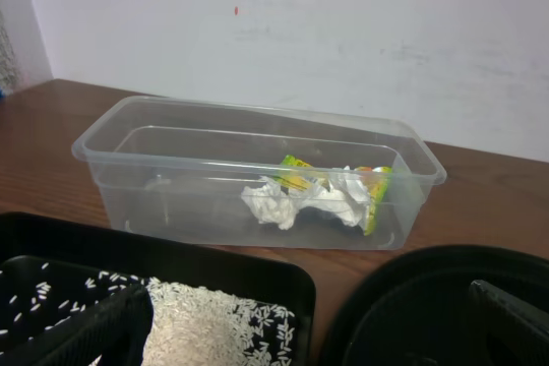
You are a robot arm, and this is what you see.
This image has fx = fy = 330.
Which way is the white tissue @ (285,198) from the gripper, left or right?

Left.

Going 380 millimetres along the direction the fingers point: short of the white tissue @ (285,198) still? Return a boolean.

False

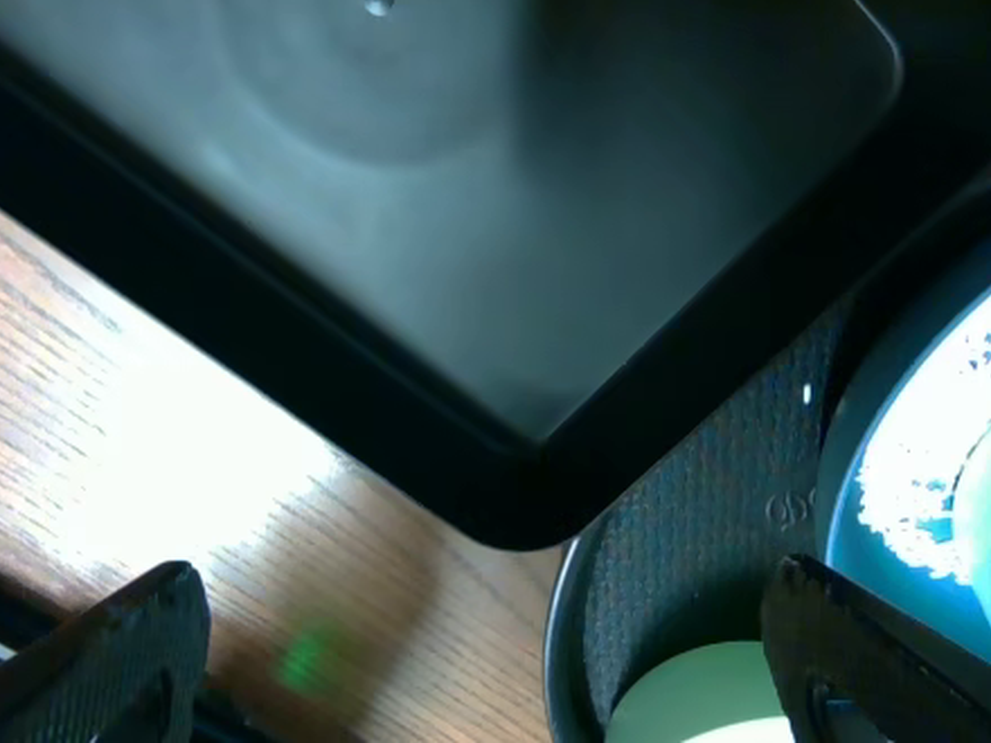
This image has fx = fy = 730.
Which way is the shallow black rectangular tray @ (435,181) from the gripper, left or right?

Left.

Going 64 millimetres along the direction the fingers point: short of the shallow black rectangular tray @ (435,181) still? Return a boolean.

True

